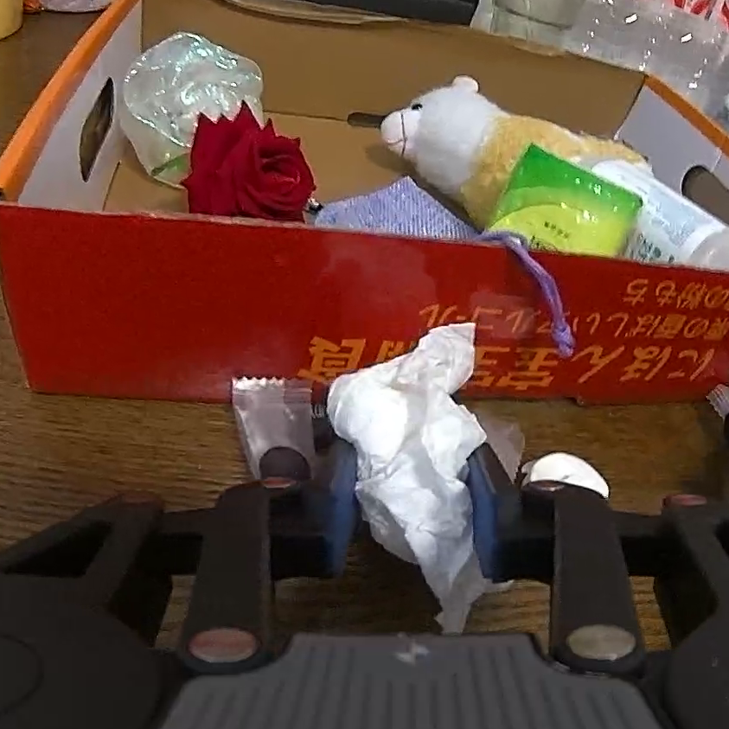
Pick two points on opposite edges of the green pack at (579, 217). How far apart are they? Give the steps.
Physical span ≈ 5.1 cm
Opposite edges: (505, 184), (628, 239)
Span in pixels = √((628 - 505)² + (239 - 184)²) = 135 px
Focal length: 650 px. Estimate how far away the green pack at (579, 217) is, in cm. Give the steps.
Distance from the camera = focal length × physical span / span in pixels = 650 × 5.1 / 135 = 24.6 cm
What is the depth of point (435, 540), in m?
0.13
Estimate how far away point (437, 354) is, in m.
0.17
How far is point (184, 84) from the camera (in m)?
0.25
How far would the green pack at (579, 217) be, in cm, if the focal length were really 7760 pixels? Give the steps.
Distance from the camera = focal length × physical span / span in pixels = 7760 × 5.1 / 135 = 293.2 cm
